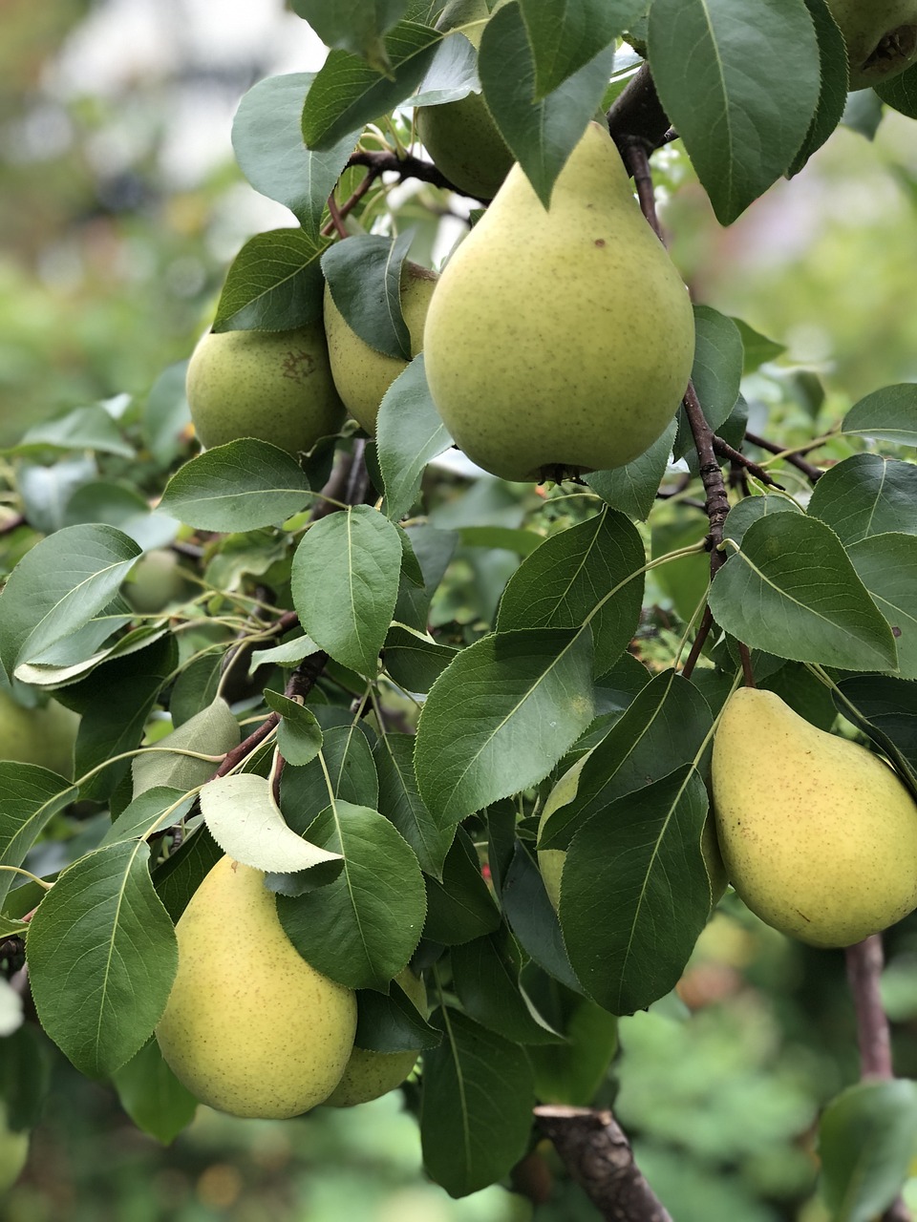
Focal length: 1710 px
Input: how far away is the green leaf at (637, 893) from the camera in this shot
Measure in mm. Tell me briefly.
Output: Maybe 516 millimetres.
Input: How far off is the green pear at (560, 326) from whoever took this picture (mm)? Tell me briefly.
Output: 459 millimetres, roughly.
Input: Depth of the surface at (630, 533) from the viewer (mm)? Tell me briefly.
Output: That's 567 millimetres.
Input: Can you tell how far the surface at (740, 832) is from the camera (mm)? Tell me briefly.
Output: Somewhere near 508 millimetres.
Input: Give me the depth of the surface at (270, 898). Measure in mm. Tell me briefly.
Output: I'd say 541 millimetres.
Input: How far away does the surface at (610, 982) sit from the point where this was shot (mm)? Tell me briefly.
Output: Somewhere near 517 millimetres.
